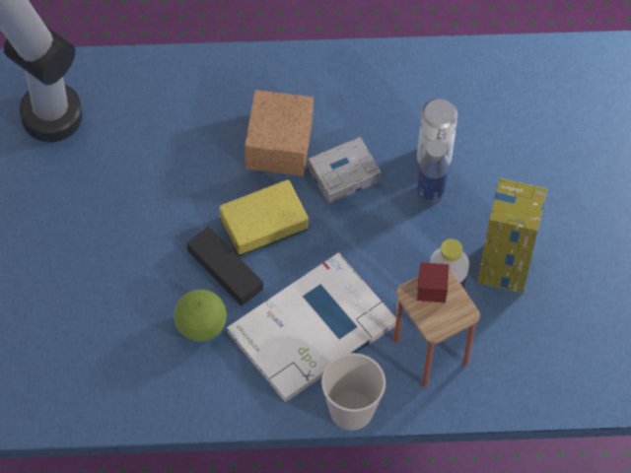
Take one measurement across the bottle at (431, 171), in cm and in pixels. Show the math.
Real size ≈ 4.0 cm
Edge pixels: (420, 170), (446, 173)
Apparent size = √((446 - 420)² + (173 - 170)²) = 26 px
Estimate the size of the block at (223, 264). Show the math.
Real size ≈ 13.0 cm
Edge pixels: (195, 235), (254, 296)
Apparent size = √((254 - 195)² + (296 - 235)²) = 85 px
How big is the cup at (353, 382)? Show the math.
Real size ≈ 10.9 cm
Edge pixels: (353, 354), (353, 429)
Apparent size = 429 - 354 = 75 px
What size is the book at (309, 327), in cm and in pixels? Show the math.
Real size ≈ 20.8 cm
Edge pixels: (255, 365), (368, 287)
Apparent size = √((368 - 255)² + (365 - 287)²) = 137 px
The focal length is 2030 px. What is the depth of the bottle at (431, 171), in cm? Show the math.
Distance from the camera = focal length · real size / apparent size = 2030 · 4.0 / 26 = 312.3 cm
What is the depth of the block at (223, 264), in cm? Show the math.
Distance from the camera = focal length · real size / apparent size = 2030 · 13.0 / 85 = 310.5 cm
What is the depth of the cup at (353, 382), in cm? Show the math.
Distance from the camera = focal length · real size / apparent size = 2030 · 10.9 / 75 = 295.0 cm
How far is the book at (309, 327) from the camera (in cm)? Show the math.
Distance from the camera = focal length · real size / apparent size = 2030 · 20.8 / 137 = 308.2 cm
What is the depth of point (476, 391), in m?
2.937
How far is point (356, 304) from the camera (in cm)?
298.5
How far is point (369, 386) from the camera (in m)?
2.901
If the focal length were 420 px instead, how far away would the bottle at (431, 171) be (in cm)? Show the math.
Distance from the camera = focal length · real size / apparent size = 420 · 4.0 / 26 = 64.6 cm
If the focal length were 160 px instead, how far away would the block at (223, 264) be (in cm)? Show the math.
Distance from the camera = focal length · real size / apparent size = 160 · 13.0 / 85 = 24.5 cm
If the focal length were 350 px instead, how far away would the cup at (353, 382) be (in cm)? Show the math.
Distance from the camera = focal length · real size / apparent size = 350 · 10.9 / 75 = 50.9 cm
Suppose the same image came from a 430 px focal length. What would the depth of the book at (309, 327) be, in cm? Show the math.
Distance from the camera = focal length · real size / apparent size = 430 · 20.8 / 137 = 65.3 cm
